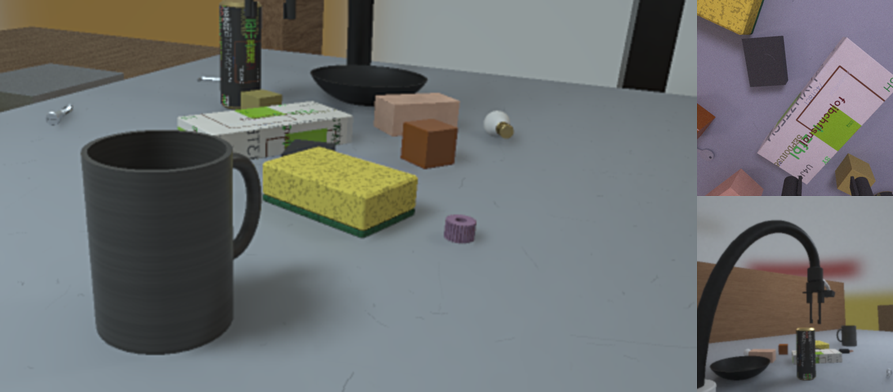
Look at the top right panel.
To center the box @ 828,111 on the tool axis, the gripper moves 1.0 centimeters right and 0.8 centimeters up.
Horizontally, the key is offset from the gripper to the left.
